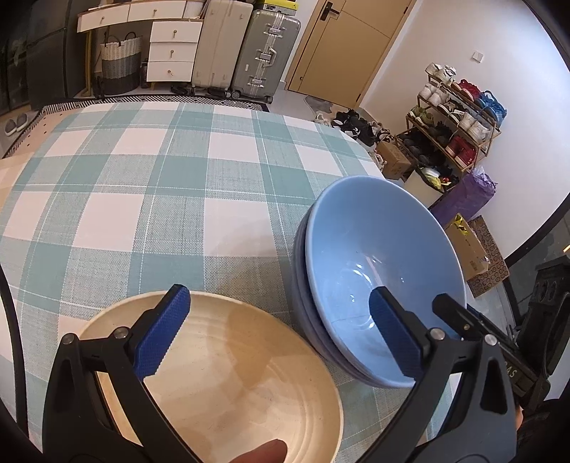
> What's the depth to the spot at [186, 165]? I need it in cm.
32.3
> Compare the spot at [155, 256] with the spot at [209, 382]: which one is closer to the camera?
spot at [209, 382]
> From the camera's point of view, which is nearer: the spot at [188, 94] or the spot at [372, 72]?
spot at [188, 94]
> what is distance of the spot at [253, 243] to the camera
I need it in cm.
27.2
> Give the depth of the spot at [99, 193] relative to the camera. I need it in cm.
23.7
